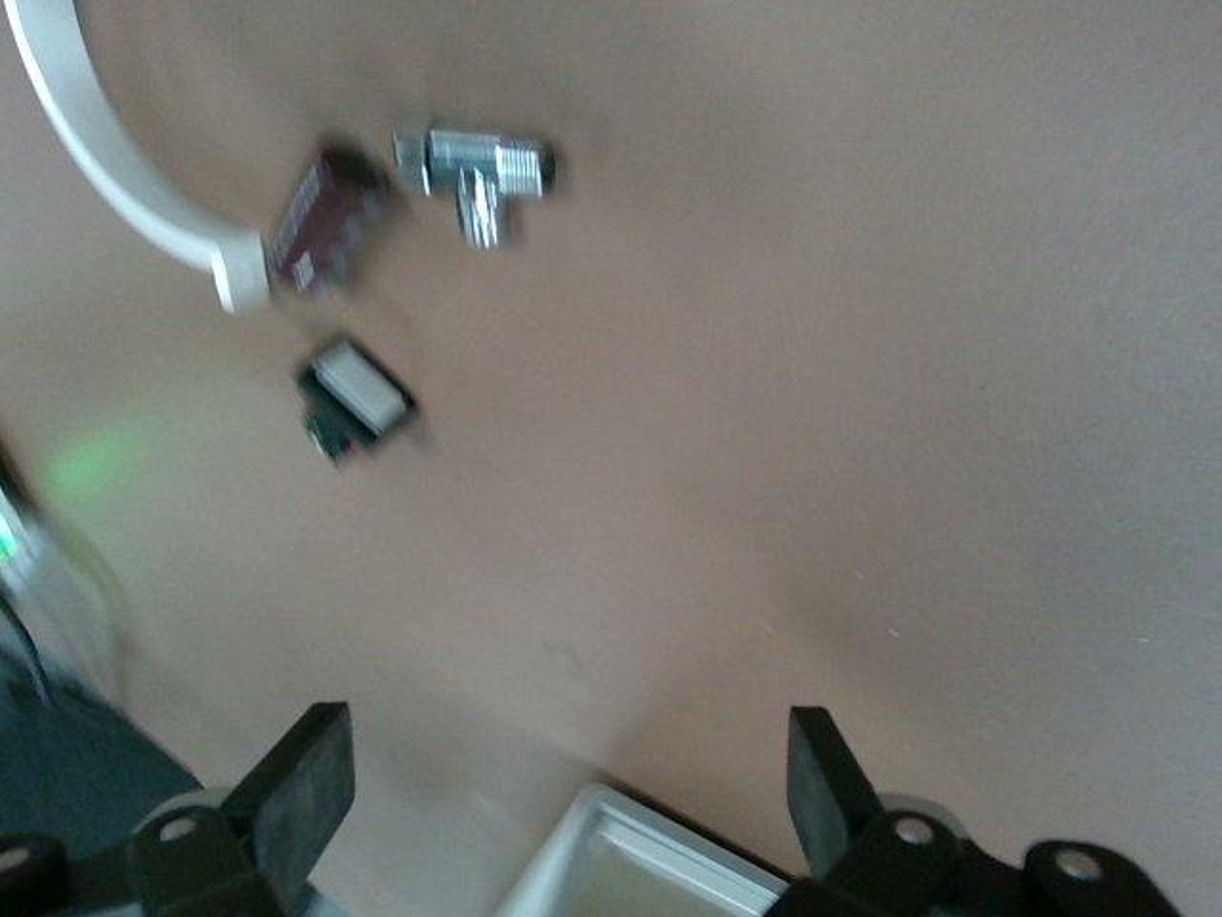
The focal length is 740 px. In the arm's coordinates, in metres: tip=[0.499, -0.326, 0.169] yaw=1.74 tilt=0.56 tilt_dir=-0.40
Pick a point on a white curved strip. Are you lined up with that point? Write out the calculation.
White curved strip: at (98, 153)
Going straight down, the gripper lands at: (727, 403)
Gap right in the image: about -0.284 m
Gap up in the image: about 0.090 m
Image right, in the arm's axes = (cos(yaw), sin(yaw)) = (cos(1.74), sin(1.74)) = (-0.168, 0.986)
Image up, in the arm's axes = (-sin(yaw), cos(yaw)) = (-0.986, -0.168)
Move = gap right * image right + gap up * image up = -0.284 * (-0.168, 0.986) + 0.090 * (-0.986, -0.168) = (-0.041, -0.295) m
New position = tip + move = (0.499, -0.326) + (-0.041, -0.295) = (0.458, -0.621) m
Distance to move = sqrt((-0.041)^2 + (-0.295)^2) = 0.298 m
Lined up (within 0.02 m)? 0.298 >= 0.02, so no
